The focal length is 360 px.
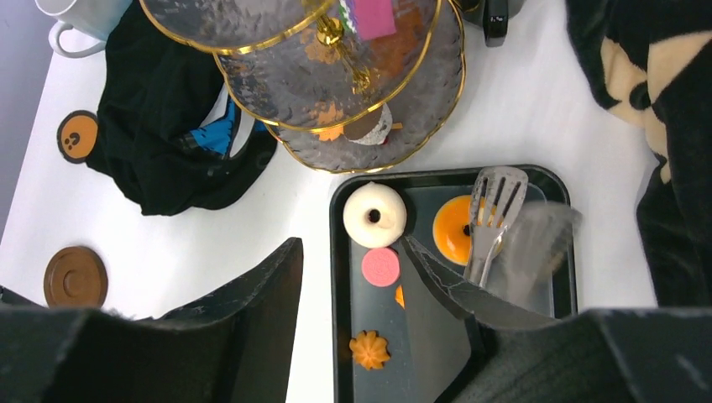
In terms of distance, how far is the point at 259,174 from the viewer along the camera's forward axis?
0.455 metres

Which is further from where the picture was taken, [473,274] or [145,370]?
[473,274]

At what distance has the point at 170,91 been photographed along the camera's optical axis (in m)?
0.392

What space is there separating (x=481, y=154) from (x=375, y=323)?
219mm

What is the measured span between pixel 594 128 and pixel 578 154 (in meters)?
0.029

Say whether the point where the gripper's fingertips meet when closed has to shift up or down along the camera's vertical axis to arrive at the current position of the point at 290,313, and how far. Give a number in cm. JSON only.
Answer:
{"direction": "down", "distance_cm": 1.9}

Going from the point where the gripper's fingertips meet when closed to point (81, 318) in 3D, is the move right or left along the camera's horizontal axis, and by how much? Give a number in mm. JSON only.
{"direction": "left", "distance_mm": 24}

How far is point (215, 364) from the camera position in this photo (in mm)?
56

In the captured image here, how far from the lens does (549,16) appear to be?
0.375m

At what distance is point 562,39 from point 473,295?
388 mm

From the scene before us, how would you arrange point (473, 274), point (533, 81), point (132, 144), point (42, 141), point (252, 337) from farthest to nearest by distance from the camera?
point (42, 141) → point (132, 144) → point (533, 81) → point (473, 274) → point (252, 337)

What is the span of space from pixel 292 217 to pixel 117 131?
0.255 metres

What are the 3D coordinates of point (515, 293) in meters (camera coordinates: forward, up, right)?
(0.303, -0.076, 0.135)

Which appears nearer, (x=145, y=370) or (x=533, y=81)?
(x=145, y=370)

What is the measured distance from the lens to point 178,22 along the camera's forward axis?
20.5 centimetres

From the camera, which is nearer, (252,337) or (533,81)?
(252,337)

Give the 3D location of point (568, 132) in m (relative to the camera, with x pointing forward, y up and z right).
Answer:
(0.364, 0.071, 0.217)

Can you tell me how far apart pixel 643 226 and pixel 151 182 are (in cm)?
51.5

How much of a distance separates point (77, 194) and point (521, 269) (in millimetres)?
611

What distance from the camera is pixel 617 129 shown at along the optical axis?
0.352m

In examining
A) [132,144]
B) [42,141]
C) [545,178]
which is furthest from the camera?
[42,141]

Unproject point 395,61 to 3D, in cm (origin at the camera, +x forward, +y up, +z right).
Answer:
(28.1, 10.9, 3.2)

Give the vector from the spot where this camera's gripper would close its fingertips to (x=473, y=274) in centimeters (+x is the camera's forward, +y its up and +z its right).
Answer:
(15.7, -4.4, 10.3)

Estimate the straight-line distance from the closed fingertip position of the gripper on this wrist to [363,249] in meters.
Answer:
0.267

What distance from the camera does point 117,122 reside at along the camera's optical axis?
46.9 cm

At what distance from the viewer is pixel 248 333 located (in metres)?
0.071

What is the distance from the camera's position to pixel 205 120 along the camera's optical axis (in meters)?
0.403
